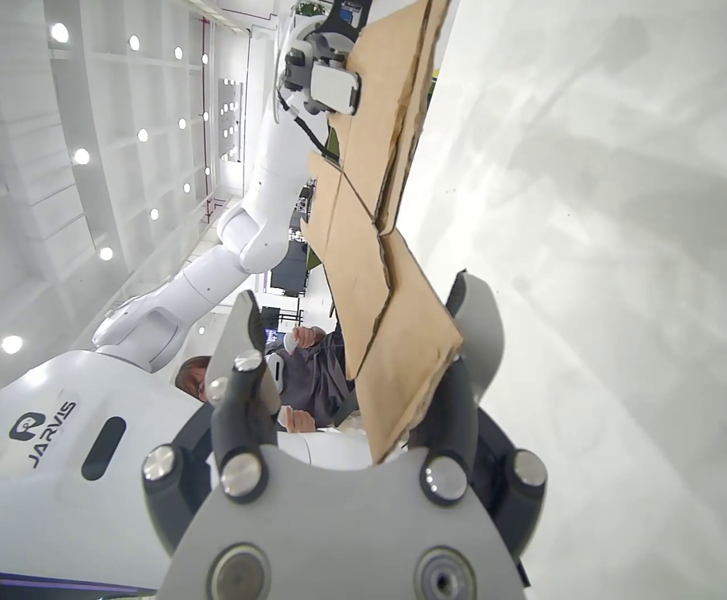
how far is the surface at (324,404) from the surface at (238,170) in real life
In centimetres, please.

682.7 centimetres

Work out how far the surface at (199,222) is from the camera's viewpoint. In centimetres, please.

628.8 centimetres

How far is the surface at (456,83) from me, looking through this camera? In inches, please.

17.7 inches

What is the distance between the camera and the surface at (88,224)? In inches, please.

152.3 inches

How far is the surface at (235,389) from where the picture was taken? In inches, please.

3.1 inches

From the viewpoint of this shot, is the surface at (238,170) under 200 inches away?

no

